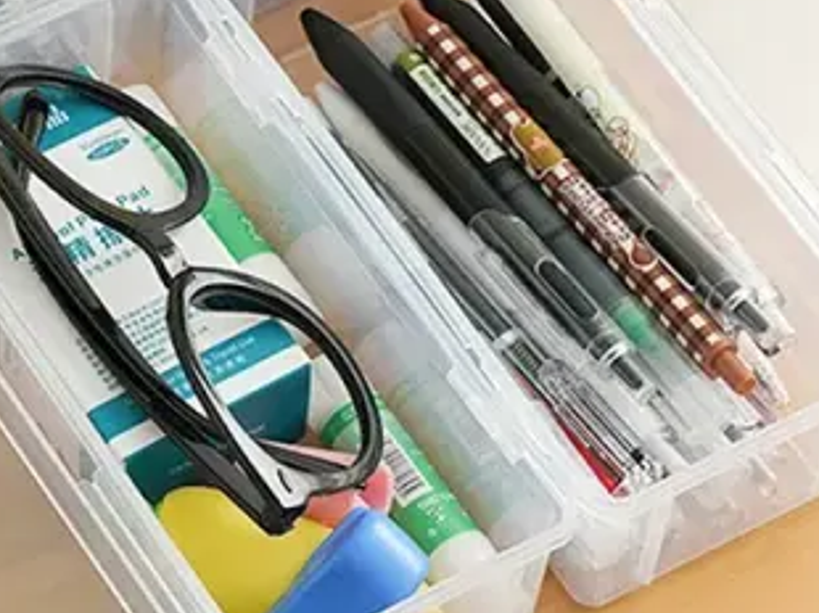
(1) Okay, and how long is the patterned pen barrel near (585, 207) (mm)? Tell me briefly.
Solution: close to 134 mm
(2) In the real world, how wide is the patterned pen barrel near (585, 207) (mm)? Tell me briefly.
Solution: Around 10 mm, I'd say.
